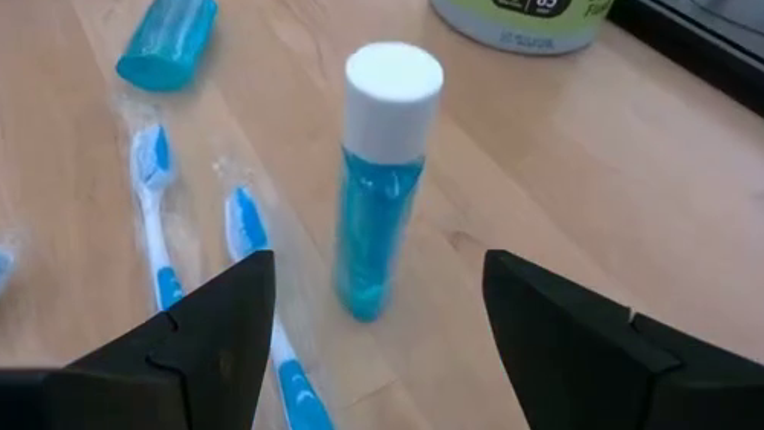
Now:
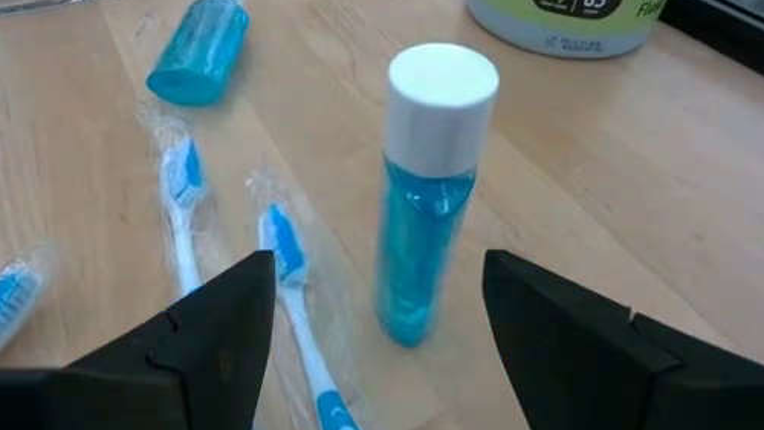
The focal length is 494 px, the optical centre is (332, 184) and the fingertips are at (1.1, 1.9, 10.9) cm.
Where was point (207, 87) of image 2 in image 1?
[175, 73]
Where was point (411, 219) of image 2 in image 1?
[365, 203]
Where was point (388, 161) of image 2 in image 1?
[345, 149]
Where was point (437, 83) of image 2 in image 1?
[389, 79]
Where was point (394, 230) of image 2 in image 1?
[351, 213]
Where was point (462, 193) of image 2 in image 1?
[410, 179]
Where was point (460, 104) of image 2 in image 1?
[409, 99]
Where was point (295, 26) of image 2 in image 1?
[263, 15]
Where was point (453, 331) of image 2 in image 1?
[404, 306]
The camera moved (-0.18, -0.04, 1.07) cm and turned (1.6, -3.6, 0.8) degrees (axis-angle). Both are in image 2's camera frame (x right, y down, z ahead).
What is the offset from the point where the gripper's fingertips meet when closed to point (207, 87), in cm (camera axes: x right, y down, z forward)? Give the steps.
In image 1: (175, 73)
Lens distortion: small
With the camera's turn undone = (175, 73) rotated by (-1.6, 3.6, -0.8) degrees = (208, 91)
Parallax in y = 91 − 87 = 4 px, too small to triangulate
Depth by eye ≈ 22.3 cm
Right of the camera = (x − centre x) × depth / focal length = (207 − 332) × 22.3 / 494 = -5.6 cm
Down from the camera = (y − centre y) × depth / focal length = (87 − 184) × 22.3 / 494 = -4.4 cm
From the fingertips = (right, down, depth) − fingertips = (-5.6, -4.4, 22.3) − (1.1, 1.9, 10.9) = (-6.7, -6.3, 11.4) cm
Between the fingers? no
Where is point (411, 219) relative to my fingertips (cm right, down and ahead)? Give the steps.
In image 1: (365, 203)
Lens distortion: small
With the camera's turn undone = (365, 203) rotated by (-1.6, 3.6, -0.8) degrees = (397, 216)
Parallax in x = 397 − 411 = -14 px
Pixels from centre = 397 − 332 = 65 px
Depth = (focal length × move right − pixels from centre × move ahead) / parallax = (494 × (-0.18) − 65 × 1.07) / (-14) = (-88.92 − 69.55) / (-14) = -158.47 / (-14) = 11.3 cm
Right of the camera = (x − centre x) × depth / focal length = (411 − 332) × 11.3 / 494 = 1.8 cm
Down from the camera = (y − centre y) × depth / focal length = (219 − 184) × 11.3 / 494 = 0.8 cm
From the fingertips = (right, down, depth) − fingertips = (1.8, 0.8, 11.3) − (1.1, 1.9, 10.9) = (0.7, -1.1, 0.4) cm
Between the fingers? maybe
